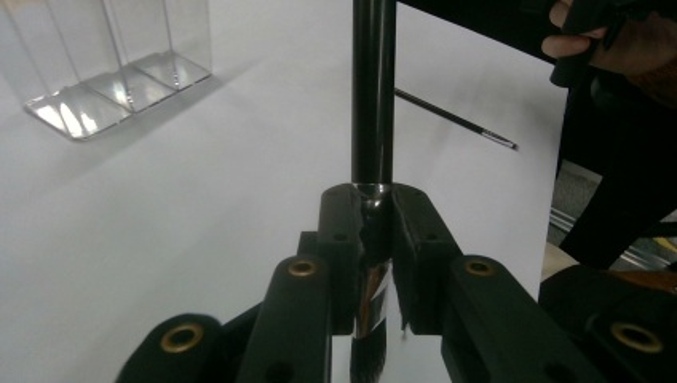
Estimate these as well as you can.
the depth at the handle at 371,88, in millimeters?
80 mm
If you stretched a string from the handle at 371,88 straight to the spot at pixel 18,345, how long would it be, in millimeters?
187 mm
How much distance separates the camera from the spot at pixel 163,34, in millimeters?
240 mm
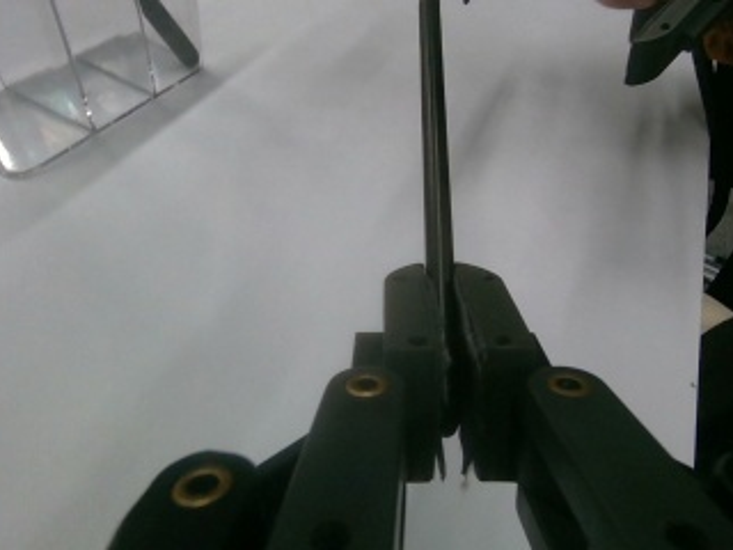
the depth at the spot at pixel 145,202, in millimeters?
230 mm
If you stretched a string from the spot at pixel 649,161 straight to the spot at pixel 216,321, how long would it be, in millimeters?
288 mm
How much distance separates the camera from the spot at pixel 566,154, in millimeters?
306 mm
